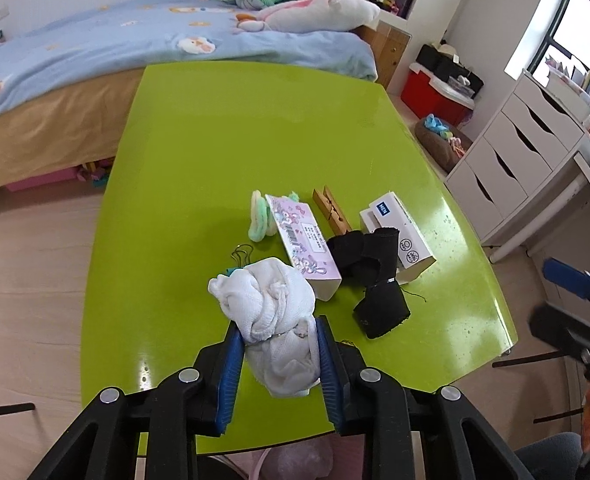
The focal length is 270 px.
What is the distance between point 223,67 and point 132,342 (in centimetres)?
46.3

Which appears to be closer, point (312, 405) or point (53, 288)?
point (312, 405)

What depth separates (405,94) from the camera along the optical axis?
5.006 feet

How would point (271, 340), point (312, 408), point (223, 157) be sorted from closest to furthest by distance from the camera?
1. point (271, 340)
2. point (312, 408)
3. point (223, 157)

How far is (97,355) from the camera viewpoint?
14.1cm

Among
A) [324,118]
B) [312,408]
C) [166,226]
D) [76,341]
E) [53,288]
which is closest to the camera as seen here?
[312,408]

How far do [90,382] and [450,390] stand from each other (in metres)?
0.21

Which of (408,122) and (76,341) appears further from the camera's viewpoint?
(408,122)

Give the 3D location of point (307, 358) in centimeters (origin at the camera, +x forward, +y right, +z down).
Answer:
(10.2, 0.5, 4.8)

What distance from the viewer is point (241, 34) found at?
445 mm

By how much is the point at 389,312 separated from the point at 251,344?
109mm

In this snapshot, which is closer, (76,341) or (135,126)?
(135,126)

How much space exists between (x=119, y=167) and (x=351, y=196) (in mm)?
255

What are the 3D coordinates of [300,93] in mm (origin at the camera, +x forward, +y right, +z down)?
(398, 12, -242)

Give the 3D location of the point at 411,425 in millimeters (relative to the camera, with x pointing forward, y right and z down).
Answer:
(62, 36, 55)

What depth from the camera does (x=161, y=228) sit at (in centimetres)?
20.6

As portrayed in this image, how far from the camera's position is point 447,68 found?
1.19 meters

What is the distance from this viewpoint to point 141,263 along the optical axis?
0.18 meters

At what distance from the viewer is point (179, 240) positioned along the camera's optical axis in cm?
20.3

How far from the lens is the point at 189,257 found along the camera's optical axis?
0.650 ft

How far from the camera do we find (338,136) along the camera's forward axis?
1.141 feet

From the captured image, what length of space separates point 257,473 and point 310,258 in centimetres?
28.6

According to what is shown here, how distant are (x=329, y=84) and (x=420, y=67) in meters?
1.41
